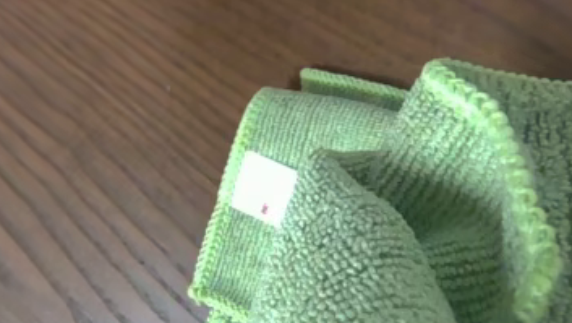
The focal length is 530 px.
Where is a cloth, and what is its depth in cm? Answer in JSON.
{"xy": [491, 292], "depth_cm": 8.0}
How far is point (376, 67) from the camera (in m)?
0.192
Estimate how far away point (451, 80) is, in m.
0.087
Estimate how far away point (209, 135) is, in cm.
21.3
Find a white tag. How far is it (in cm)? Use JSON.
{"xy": [264, 185], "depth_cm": 17.7}
